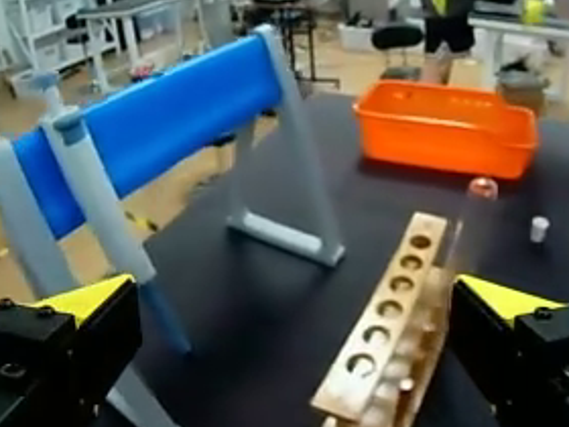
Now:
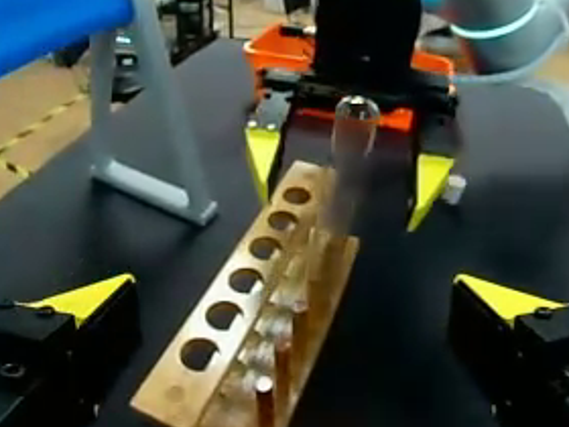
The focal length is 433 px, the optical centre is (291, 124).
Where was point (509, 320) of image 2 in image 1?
on the gripper
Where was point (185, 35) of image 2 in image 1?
hidden
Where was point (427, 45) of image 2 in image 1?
[503, 81]
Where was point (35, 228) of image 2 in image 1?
[180, 272]
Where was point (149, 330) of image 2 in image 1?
[296, 353]
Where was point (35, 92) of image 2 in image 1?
hidden
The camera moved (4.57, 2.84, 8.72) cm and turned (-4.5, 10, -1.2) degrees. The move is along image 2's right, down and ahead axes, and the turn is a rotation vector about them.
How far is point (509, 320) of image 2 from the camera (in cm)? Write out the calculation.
Match in image 1: it moves with the camera, so can't triangulate
Depth ≈ 7.3 cm
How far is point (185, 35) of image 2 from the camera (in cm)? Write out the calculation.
Match in image 1: hidden, so can't triangulate
Depth ≈ 280.9 cm
